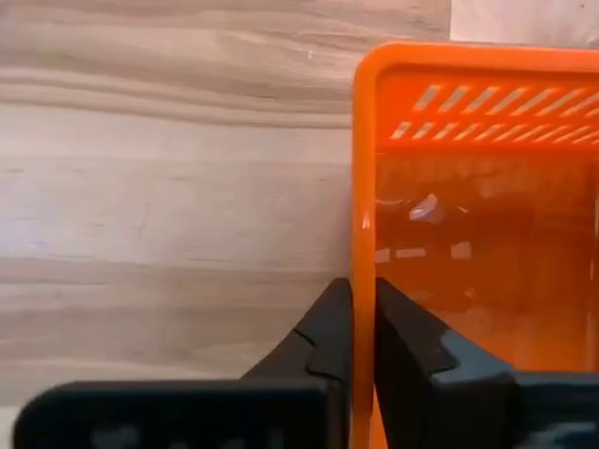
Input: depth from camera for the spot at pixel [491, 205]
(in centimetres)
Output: 15.0 centimetres
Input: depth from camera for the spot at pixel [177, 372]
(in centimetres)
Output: 15.0 centimetres
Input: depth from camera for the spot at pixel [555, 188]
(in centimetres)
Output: 14.9 centimetres
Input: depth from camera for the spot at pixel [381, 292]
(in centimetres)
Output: 9.3 centimetres
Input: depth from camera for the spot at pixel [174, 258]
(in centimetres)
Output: 14.7 centimetres
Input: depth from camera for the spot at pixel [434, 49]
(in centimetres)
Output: 8.3 centimetres
